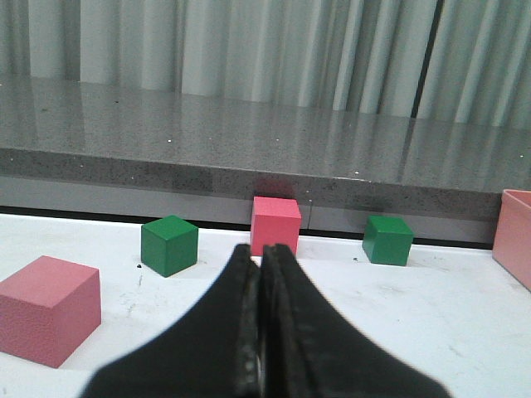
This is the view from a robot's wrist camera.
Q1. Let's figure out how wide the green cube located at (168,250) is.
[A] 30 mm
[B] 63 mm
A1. [B] 63 mm

